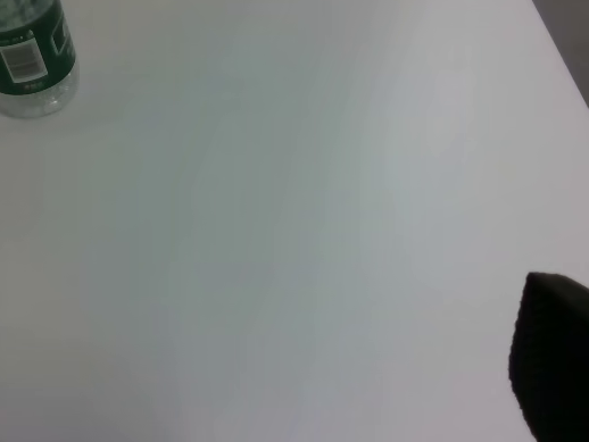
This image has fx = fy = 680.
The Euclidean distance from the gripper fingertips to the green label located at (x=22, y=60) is 12 in.
